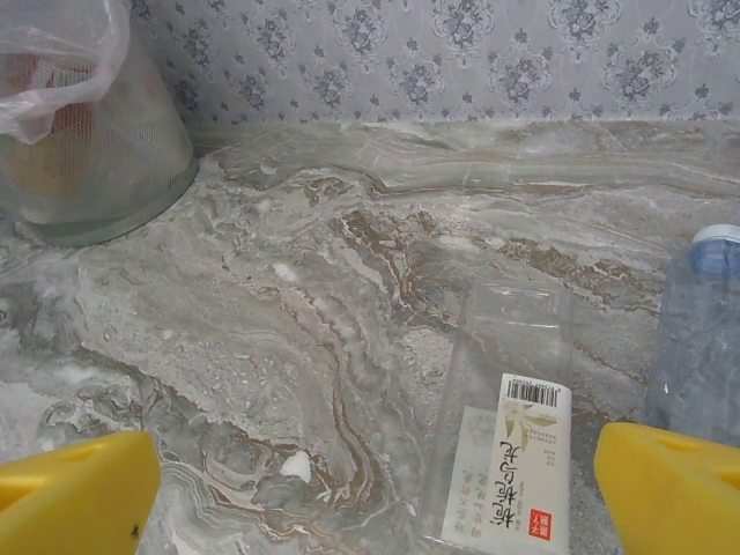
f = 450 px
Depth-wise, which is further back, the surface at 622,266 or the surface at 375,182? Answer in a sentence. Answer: Between the surface at 622,266 and the surface at 375,182, the greater distance from the camera belongs to the surface at 375,182.
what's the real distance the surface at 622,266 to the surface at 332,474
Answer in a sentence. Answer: The actual distance between the surface at 622,266 and the surface at 332,474 is close to 25.8 centimetres.
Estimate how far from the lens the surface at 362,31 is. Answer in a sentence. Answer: The range from the camera to the surface at 362,31 is 50.4 centimetres.
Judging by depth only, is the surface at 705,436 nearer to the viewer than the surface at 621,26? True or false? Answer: True.
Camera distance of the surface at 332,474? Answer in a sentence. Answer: The image puts the surface at 332,474 at a depth of 28.0 centimetres.
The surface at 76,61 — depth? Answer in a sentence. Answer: In this image, the depth of the surface at 76,61 is roughly 37.0 centimetres.
